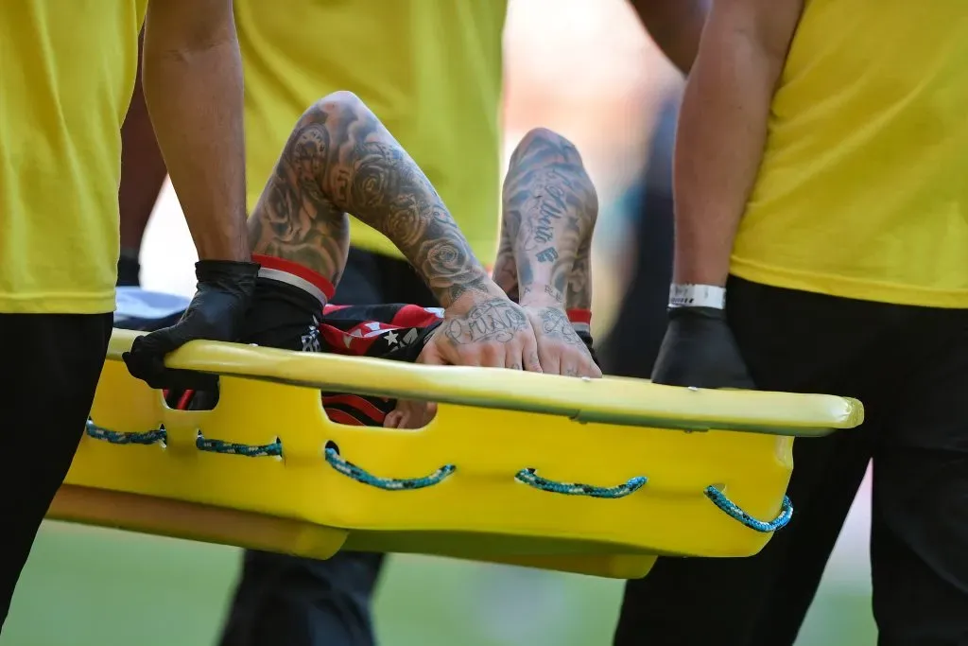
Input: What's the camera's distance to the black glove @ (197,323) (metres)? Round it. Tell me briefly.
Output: 1.9 m or so.
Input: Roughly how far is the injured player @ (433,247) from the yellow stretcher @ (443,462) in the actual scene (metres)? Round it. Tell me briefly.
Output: It comes to 0.3 m.
